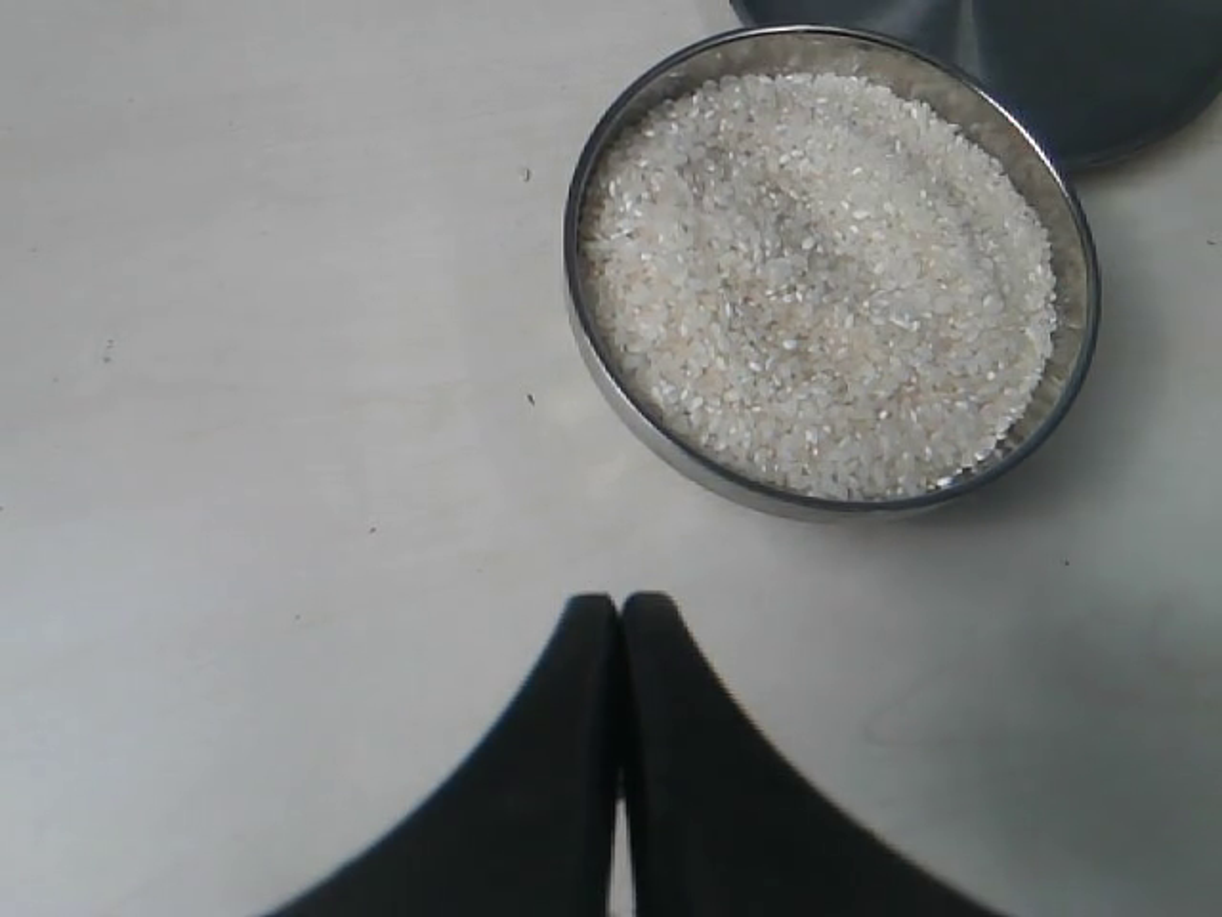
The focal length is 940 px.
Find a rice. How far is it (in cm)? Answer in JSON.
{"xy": [816, 268], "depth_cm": 24.8}
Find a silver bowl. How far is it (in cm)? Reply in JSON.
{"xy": [783, 48], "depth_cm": 26.5}
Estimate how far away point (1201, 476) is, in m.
0.299
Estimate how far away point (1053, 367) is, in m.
0.247
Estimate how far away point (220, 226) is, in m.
0.296
